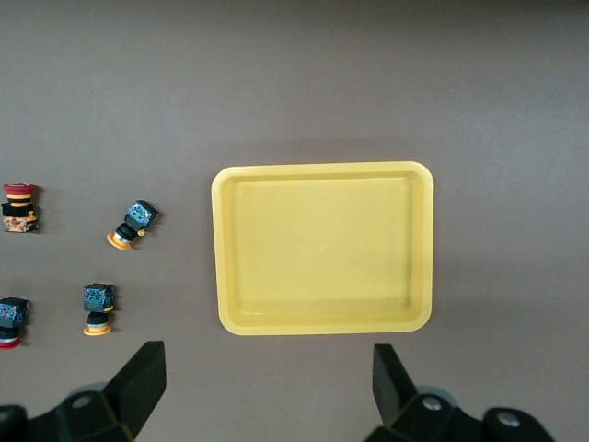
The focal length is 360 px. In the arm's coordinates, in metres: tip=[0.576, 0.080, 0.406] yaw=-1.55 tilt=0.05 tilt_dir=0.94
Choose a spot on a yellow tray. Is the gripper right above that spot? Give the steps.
Yellow tray: at (324, 244)
Spot straight below the gripper: (297, 237)
Offset right in the picture ≈ 0.044 m
Offset up in the picture ≈ -0.012 m
Picture right, in the arm's axes = (cos(yaw), sin(yaw)) = (cos(-1.55), sin(-1.55)) = (0.021, -1.000)
Picture up, in the arm's axes = (-sin(yaw), cos(yaw)) = (1.000, 0.021)
Move = offset right × picture right + offset up × picture up = 0.044 × (0.021, -1.000) + (-0.012) × (1.000, 0.021) = (-0.011, -0.044) m
Target = tip + move = (0.576, 0.080) + (-0.011, -0.044) = (0.565, 0.036) m
Length of the move = √((-0.011)² + (-0.044)²) = 0.045 m
Lined up (within 0.02 m)? 0.045 ≥ 0.02, so no
